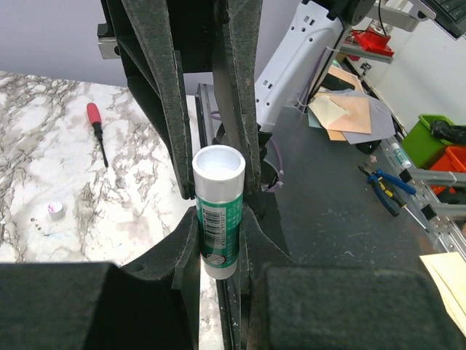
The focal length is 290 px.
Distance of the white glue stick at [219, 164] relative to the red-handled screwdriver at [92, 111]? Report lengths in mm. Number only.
569
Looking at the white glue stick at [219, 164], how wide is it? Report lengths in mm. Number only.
17
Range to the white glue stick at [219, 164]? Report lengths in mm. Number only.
106
